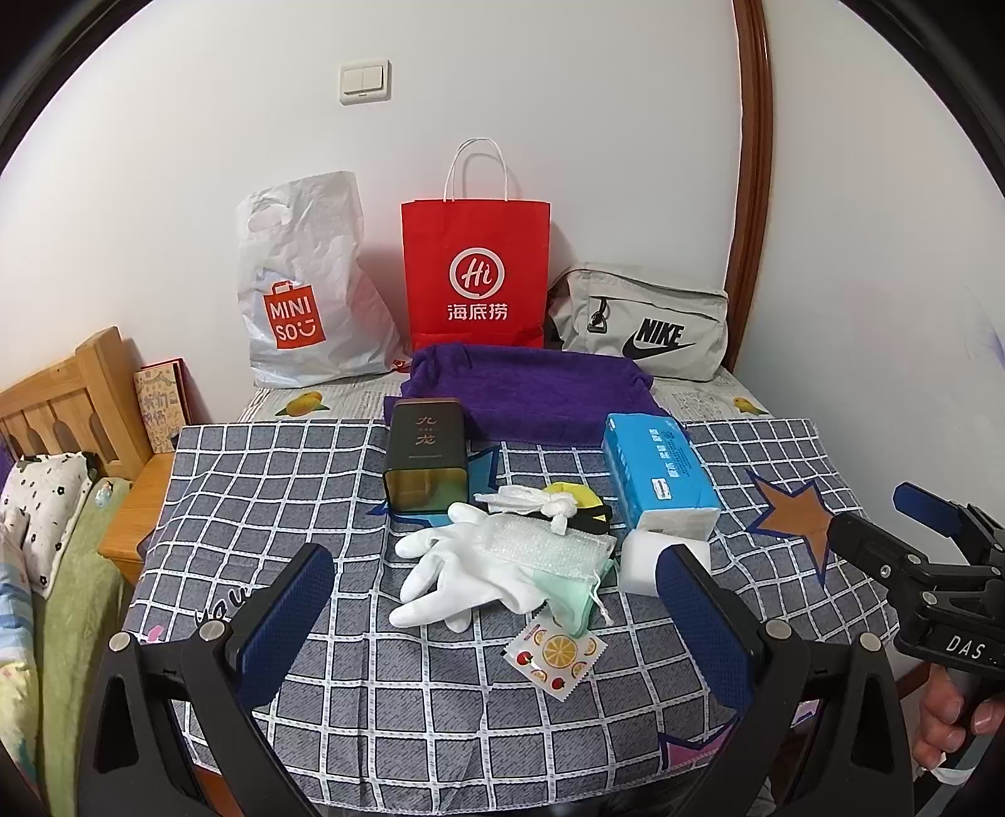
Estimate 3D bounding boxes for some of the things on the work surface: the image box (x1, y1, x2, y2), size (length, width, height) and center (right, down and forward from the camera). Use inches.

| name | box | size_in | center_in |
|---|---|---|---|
| white glove | [389, 503, 545, 632] | [4.2, 4.0, 2.1] | [-1.3, 4.9, 11.3] |

